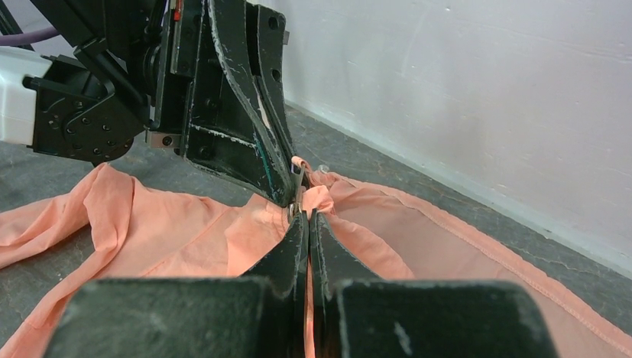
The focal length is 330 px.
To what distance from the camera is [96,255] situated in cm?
35.7

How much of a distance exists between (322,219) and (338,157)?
35.4 centimetres

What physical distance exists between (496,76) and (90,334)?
408mm

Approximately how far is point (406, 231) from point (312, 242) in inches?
11.24

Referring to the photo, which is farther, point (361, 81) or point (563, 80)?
point (361, 81)

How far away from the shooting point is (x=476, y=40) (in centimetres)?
35.2

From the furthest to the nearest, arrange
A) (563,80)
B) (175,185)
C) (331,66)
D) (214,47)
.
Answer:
(331,66), (175,185), (563,80), (214,47)

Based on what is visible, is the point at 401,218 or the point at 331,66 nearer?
the point at 401,218

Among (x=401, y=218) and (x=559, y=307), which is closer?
(x=559, y=307)

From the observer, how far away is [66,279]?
12.95 inches

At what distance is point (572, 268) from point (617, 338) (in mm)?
75

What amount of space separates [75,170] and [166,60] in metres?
0.426

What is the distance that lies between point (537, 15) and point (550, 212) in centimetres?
21.4

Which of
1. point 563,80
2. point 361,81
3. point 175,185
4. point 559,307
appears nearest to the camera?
point 559,307

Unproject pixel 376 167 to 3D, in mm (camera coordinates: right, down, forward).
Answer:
(85, -17, 466)

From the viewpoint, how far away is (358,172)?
45.8cm

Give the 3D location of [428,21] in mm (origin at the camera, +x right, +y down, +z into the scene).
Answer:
(130, -182, 381)

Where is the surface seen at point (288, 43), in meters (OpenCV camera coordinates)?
(-0.049, -0.240, 0.585)

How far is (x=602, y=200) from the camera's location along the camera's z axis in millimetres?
334

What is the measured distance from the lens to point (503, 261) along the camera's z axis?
0.335m

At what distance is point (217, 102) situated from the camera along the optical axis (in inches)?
7.55

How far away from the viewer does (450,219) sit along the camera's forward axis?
380 millimetres

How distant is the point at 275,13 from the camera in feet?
0.664
